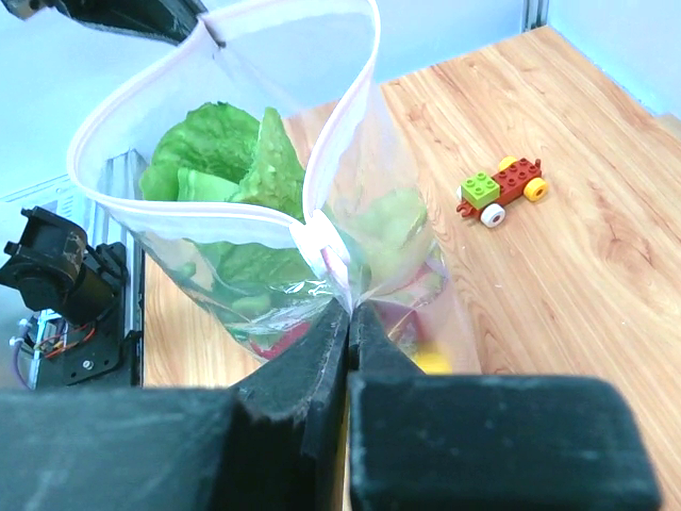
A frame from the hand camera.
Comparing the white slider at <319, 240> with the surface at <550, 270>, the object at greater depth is the surface at <550, 270>.
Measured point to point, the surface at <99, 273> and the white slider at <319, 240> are 23.4 in apart.
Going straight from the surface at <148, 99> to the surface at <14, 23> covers 23.1 in.
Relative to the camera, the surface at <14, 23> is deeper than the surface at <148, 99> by 16.4 in.
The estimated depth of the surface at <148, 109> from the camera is 8.2 in.
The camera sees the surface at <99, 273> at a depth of 24.7 in.
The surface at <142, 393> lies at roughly 1.4 in from the camera.
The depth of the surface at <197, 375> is 20.5 in.
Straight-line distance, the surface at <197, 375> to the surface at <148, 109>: 14.8 in.
